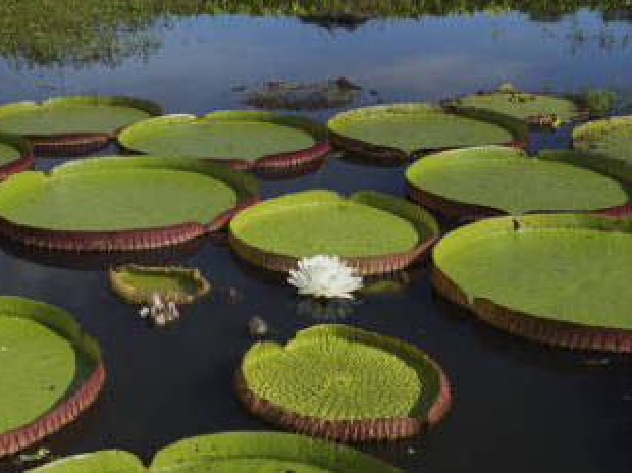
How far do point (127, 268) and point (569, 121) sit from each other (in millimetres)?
4922

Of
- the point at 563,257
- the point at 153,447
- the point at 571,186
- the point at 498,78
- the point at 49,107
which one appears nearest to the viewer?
the point at 153,447

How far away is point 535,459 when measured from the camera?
10.6 feet

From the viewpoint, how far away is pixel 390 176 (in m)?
6.36

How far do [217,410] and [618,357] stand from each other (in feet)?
6.28

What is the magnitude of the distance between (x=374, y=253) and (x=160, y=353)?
1.42 m

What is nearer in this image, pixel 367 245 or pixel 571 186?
pixel 367 245

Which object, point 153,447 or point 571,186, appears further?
point 571,186

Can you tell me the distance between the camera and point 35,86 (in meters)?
8.94

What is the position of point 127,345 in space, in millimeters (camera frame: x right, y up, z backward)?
(-932, -538, -3914)

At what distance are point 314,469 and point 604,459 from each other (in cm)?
121

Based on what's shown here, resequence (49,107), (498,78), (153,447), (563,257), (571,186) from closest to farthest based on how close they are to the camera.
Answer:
(153,447)
(563,257)
(571,186)
(49,107)
(498,78)

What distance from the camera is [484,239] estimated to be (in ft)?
15.7

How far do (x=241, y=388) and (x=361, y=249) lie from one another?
1.50 meters

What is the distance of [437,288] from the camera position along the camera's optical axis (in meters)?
4.42

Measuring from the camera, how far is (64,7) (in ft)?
43.2

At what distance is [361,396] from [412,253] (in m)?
1.42

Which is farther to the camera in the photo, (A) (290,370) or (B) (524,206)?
(B) (524,206)

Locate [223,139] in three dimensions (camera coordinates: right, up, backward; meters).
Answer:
(-0.79, 0.82, -6.74)

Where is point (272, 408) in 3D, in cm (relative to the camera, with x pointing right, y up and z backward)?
(-18, -70, -329)

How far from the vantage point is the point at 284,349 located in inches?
146

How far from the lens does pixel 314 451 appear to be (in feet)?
9.32

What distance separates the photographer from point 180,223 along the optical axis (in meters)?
5.02
